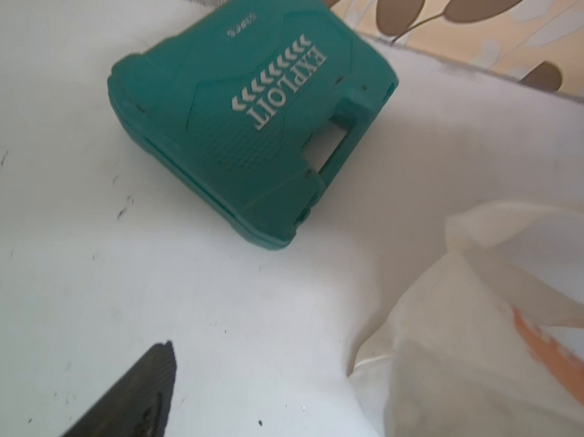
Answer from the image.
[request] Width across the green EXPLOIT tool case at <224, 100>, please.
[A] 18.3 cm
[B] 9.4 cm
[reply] A
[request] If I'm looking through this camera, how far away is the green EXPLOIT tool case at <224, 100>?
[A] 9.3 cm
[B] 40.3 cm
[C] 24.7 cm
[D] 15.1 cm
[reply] C
